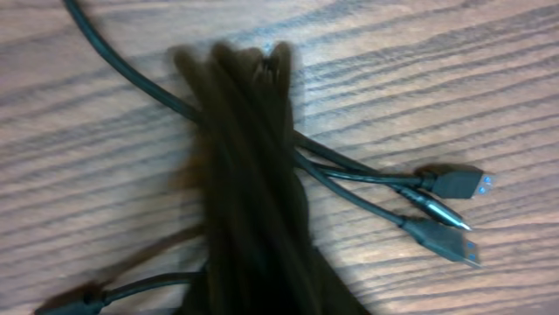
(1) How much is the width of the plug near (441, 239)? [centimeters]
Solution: Somewhere near 1.6 cm.
